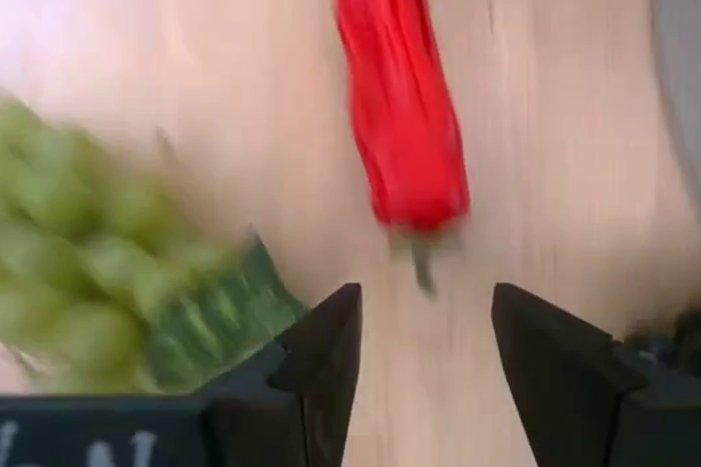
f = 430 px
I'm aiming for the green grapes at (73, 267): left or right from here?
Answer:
Left.
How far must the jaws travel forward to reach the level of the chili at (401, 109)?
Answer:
4 centimeters.
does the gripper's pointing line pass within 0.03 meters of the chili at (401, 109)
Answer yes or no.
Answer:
No.
